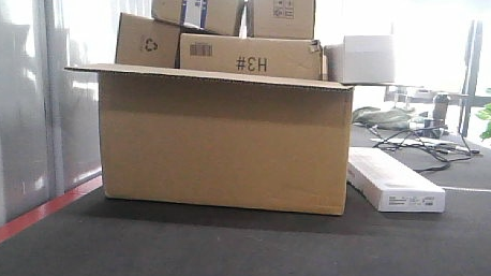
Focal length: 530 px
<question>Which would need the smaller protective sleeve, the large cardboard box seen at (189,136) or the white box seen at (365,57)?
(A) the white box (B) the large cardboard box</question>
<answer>(A)</answer>
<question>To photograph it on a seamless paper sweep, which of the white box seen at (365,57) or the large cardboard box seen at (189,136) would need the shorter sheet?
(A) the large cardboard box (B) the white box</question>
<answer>(B)</answer>
